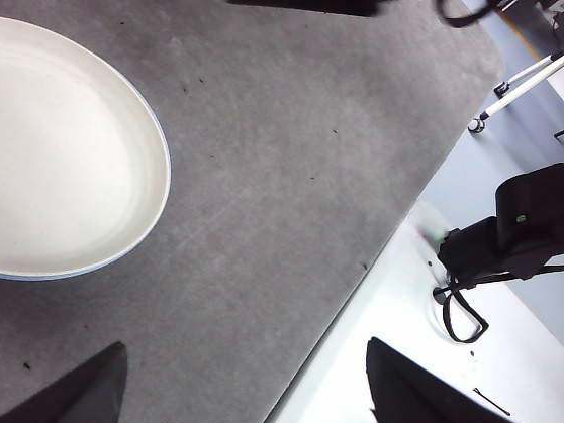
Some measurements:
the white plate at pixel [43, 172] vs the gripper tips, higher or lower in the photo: higher
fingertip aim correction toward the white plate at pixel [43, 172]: left by 148 millimeters, up by 3 millimeters
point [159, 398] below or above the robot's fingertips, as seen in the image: below
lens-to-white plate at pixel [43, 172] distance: 332 millimeters
